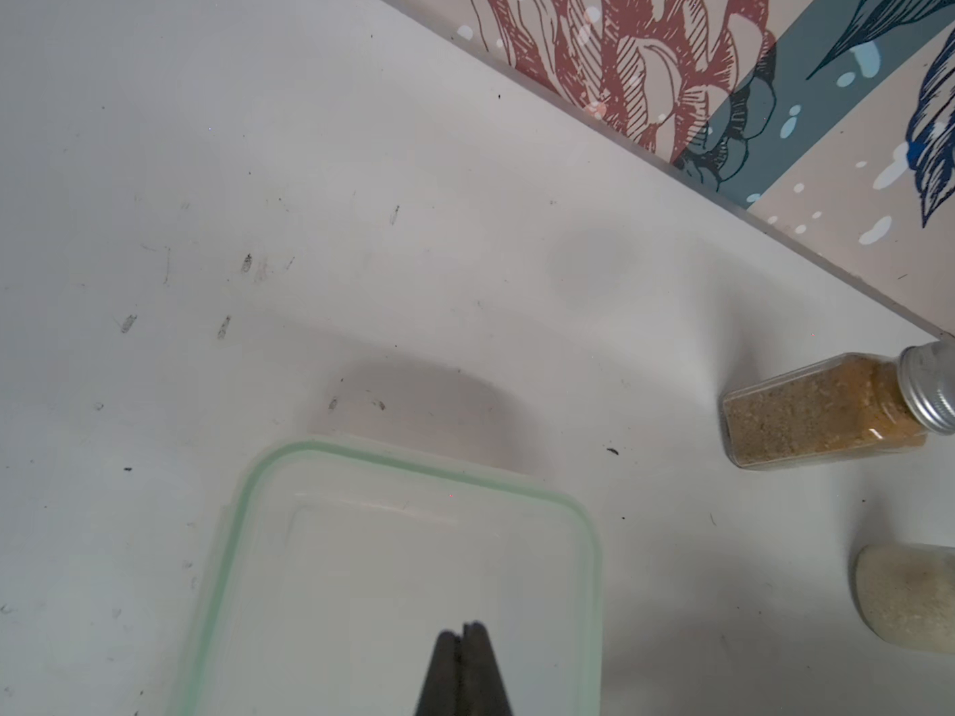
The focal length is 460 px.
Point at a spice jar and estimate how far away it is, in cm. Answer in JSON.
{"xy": [856, 405], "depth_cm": 24.3}
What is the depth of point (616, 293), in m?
0.320
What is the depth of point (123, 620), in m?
0.184
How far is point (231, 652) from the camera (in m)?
0.193
